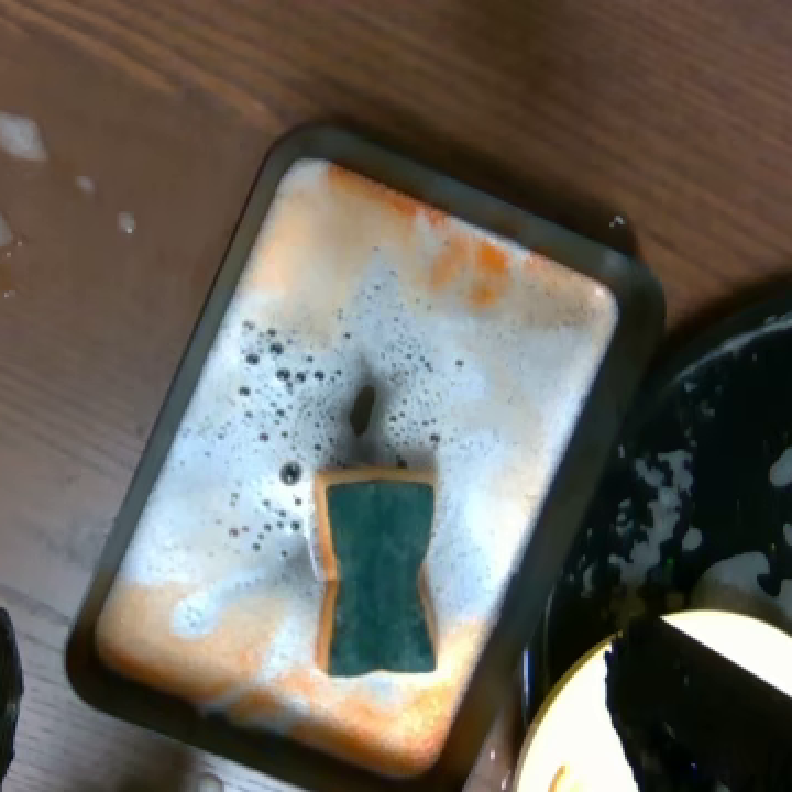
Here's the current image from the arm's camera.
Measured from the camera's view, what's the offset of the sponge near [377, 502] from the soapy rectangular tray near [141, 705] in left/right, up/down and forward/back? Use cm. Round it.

right 11 centimeters, up 10 centimeters, back 1 centimeter

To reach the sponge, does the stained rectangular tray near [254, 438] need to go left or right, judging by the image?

right

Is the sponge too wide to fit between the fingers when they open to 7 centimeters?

no

